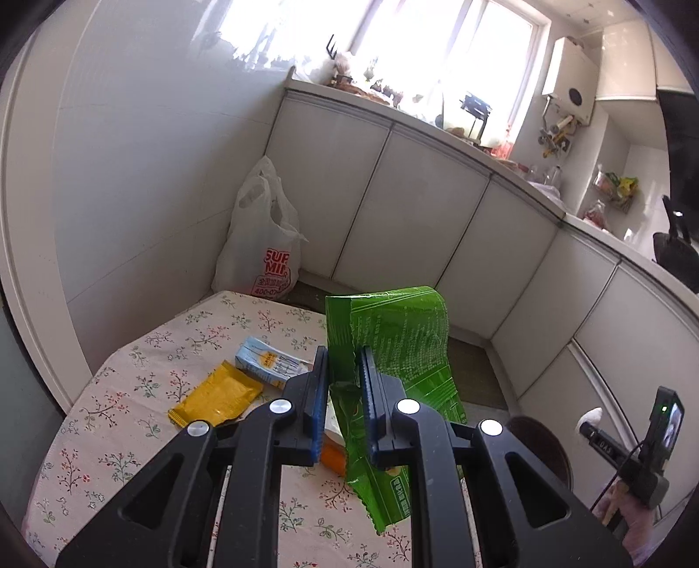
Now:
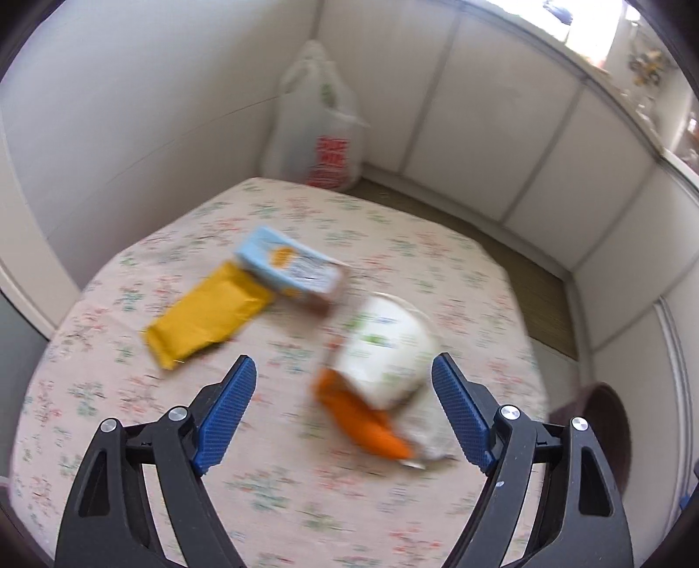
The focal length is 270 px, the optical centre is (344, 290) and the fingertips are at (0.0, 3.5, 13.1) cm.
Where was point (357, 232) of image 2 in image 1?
[314, 338]
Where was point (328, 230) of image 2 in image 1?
[292, 337]
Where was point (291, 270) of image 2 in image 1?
[276, 368]
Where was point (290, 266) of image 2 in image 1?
[275, 365]
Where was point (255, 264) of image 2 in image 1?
[251, 365]
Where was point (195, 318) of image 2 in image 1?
[213, 403]
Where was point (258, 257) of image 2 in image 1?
[253, 359]
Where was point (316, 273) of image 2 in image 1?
[294, 370]
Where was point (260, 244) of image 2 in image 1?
[252, 350]
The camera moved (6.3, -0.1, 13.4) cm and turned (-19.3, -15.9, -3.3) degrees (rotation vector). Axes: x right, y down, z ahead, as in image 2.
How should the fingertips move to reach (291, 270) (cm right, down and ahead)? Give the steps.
Match in image 1: (276, 368)
Lens distortion: small
With the camera's turn undone = (276, 368) rotated by (19.3, 15.9, 3.3) degrees = (352, 272)
Shift in x = 352 − 291 = 61 px
Pixels from centre = 352 − 344 = 8 px
Depth = (focal length × move right − pixels from centre × move ahead) ÷ shift = (270 × 6.3 − 8 × 13.4) ÷ 61 = (1701 − 107.2) ÷ 61 = 1593.8 ÷ 61 = 26.1 cm
Right of the camera = (x − centre x) × depth ÷ focal length = (291 − 344) × 26.1 ÷ 270 = -5.1 cm
Down from the camera = (y − centre y) × depth ÷ focal length = (270 − 290) × 26.1 ÷ 270 = -1.9 cm
From the fingertips = (right, down, depth) − fingertips = (-5.1, -1.9, 26.1) − (0.0, 3.5, 13.1) = (-5.1, -5.4, 13.0) cm
Is that point where the fingertips would close? no
